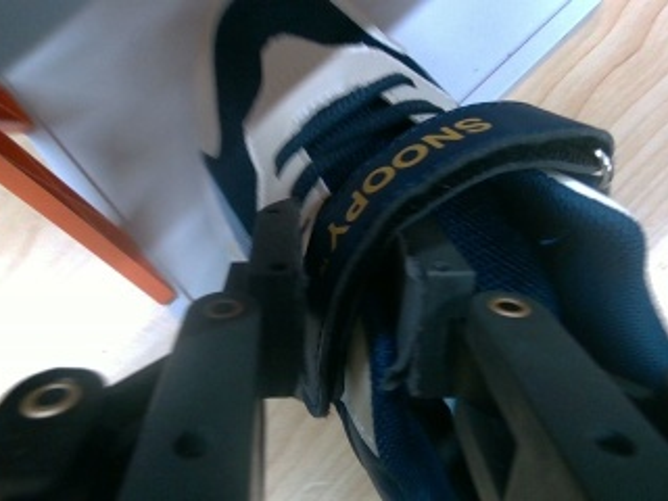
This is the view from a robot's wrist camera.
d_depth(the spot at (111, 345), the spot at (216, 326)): 0.11 m
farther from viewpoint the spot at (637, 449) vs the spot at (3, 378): the spot at (3, 378)
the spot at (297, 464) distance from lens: 0.17 m
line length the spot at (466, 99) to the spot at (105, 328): 0.18 m
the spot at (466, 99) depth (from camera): 0.20 m
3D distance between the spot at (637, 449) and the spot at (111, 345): 0.19 m
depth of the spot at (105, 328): 0.19 m
